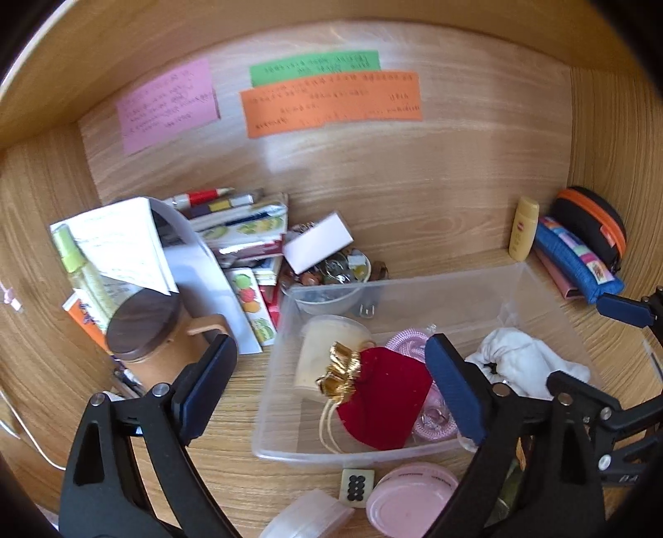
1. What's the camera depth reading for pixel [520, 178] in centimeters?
30.2 cm.
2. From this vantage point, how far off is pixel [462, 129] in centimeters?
26.4 cm.
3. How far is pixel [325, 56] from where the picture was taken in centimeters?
20.8 cm.
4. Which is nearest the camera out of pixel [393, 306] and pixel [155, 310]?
Pixel [155, 310].
